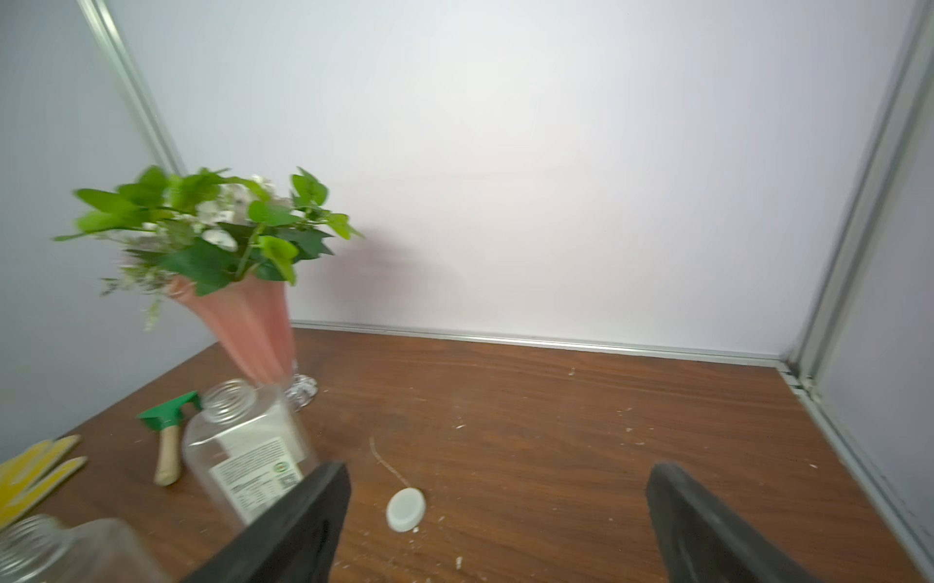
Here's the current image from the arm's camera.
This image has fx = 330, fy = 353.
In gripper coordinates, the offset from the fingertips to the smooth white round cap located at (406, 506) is 8.8 centimeters to the left, 27.8 centimeters down and 16.7 centimeters forward.
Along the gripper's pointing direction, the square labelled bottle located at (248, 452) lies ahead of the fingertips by 16.2 centimeters.
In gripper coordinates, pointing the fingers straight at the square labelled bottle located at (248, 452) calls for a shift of 23.8 centimeters to the left and 19.1 centimeters down.
